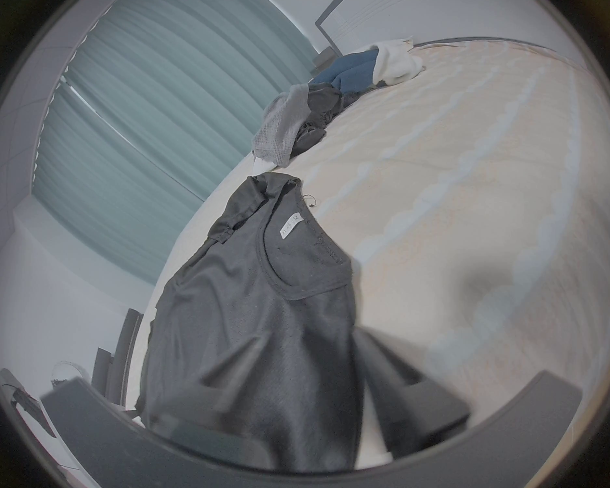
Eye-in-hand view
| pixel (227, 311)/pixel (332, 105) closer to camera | Pixel (227, 311). |
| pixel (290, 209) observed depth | 20.3 centimeters. |
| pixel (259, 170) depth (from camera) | 34.3 centimeters. |
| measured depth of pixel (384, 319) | 8.0 centimeters. |
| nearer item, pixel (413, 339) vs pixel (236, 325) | Pixel (413, 339). |
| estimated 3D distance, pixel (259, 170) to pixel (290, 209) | 20.0 centimeters. |
